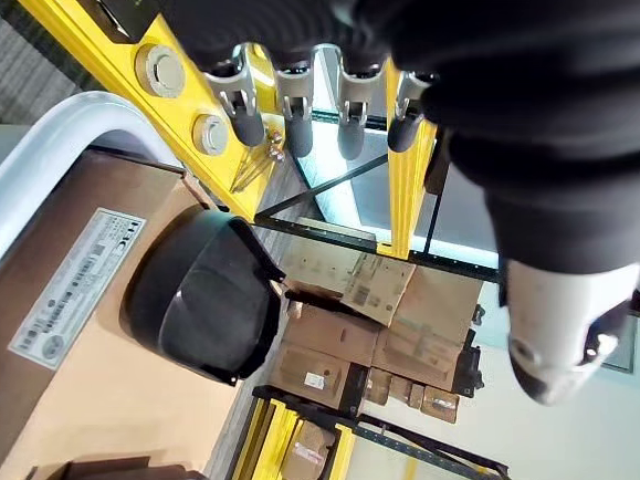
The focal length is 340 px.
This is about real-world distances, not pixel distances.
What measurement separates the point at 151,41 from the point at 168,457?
0.666 meters

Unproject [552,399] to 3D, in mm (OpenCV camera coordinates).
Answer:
(64, 44, 93)

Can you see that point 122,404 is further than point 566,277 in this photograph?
Yes

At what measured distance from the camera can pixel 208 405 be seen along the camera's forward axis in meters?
0.439

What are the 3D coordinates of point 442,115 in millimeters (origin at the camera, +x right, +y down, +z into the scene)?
(22, -23, 63)

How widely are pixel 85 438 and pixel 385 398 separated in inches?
68.47

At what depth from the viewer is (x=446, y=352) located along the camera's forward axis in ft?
4.702

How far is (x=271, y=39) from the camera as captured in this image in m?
0.079

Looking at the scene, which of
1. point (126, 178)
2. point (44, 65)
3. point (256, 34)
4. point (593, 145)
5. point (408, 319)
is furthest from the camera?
point (408, 319)

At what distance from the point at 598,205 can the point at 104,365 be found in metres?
0.320

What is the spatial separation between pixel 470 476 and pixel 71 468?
5.571 ft

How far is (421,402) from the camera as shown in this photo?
1.718m

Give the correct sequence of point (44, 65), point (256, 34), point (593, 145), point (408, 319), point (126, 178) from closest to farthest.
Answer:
point (593, 145) → point (256, 34) → point (126, 178) → point (44, 65) → point (408, 319)

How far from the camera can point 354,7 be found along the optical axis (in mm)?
62

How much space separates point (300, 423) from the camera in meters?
1.633

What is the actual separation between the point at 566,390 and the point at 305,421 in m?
1.765

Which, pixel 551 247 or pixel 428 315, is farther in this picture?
pixel 428 315

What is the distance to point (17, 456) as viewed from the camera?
0.219 metres

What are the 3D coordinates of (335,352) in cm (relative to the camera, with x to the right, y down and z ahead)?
(7.8, 59.0, 177.3)

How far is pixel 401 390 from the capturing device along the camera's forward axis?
178.1 cm

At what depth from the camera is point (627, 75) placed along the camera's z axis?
0.046 meters

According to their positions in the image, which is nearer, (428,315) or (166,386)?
(166,386)

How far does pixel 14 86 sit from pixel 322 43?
0.856 m
